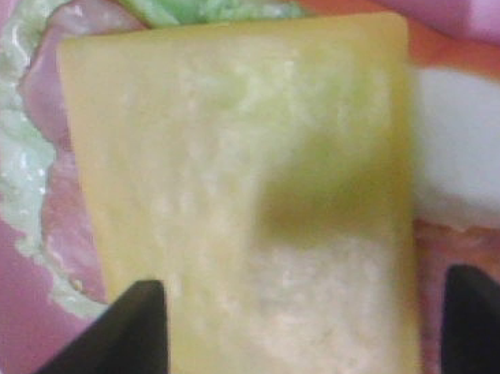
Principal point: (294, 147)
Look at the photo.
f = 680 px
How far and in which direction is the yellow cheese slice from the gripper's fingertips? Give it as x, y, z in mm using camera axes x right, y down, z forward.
(-10, -31, 17)

